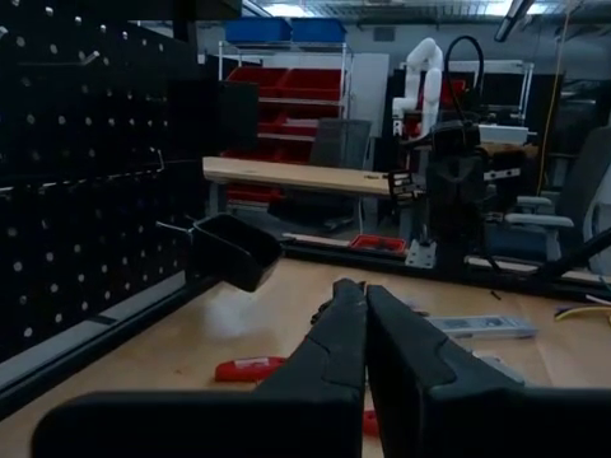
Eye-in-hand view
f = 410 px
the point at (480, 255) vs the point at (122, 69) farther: The point at (480, 255).
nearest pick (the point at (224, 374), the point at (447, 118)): The point at (224, 374).
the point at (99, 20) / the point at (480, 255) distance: 25.6 inches.
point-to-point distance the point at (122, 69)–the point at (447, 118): 18.6 inches.
